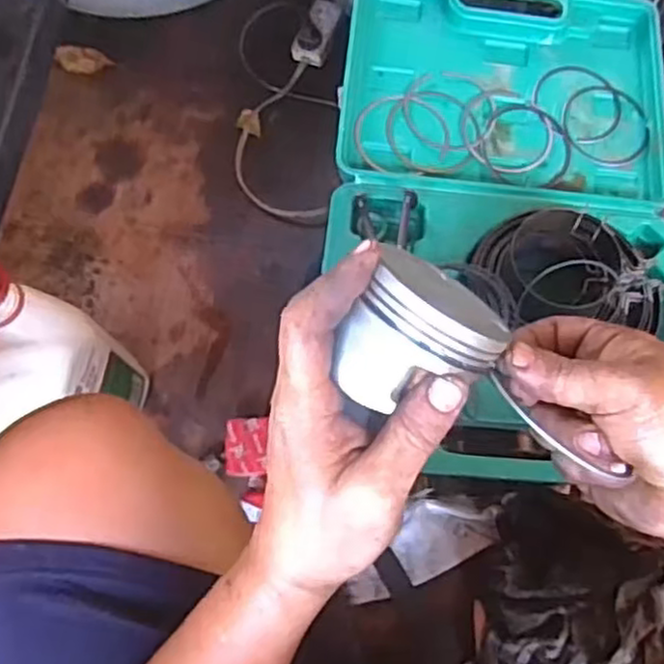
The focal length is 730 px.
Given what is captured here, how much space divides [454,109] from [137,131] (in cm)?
55.7

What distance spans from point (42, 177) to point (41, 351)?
0.421m

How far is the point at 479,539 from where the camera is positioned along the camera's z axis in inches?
30.67

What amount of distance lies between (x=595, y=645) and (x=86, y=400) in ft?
1.717

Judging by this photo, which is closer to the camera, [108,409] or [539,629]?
[108,409]

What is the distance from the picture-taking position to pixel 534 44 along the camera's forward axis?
0.619m

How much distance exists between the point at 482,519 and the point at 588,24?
0.511 meters

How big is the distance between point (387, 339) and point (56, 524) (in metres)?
0.208

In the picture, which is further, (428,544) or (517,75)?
(428,544)

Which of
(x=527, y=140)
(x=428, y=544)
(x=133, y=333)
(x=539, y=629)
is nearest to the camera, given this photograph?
(x=527, y=140)

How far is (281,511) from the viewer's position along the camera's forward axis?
1.000 feet

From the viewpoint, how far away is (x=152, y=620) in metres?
0.391

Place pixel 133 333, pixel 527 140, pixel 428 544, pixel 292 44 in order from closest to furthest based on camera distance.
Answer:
pixel 527 140 → pixel 428 544 → pixel 133 333 → pixel 292 44

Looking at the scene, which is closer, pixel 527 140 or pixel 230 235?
pixel 527 140

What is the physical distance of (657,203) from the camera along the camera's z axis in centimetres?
55.0

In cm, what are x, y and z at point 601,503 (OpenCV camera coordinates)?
(12.2, 7.8, 31.7)

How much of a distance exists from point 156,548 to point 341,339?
0.563 feet

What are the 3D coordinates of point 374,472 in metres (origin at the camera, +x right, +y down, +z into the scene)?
(0.018, 0.055, 0.290)

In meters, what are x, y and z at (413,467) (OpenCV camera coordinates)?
(0.034, 0.054, 0.292)

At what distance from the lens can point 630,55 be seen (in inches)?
24.21

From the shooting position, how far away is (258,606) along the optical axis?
314 millimetres

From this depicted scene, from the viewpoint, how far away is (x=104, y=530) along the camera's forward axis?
0.395 metres

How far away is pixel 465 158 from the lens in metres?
0.579
